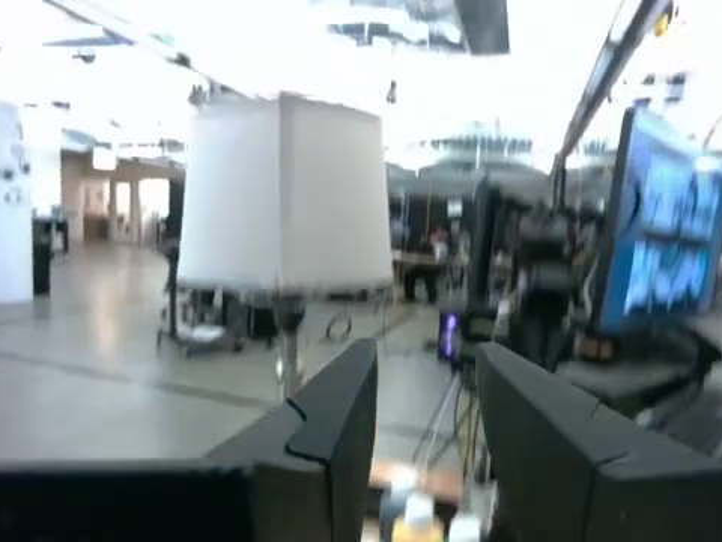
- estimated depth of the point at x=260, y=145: 50 cm.
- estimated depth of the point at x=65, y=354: 391 cm.
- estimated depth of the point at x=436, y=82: 458 cm.
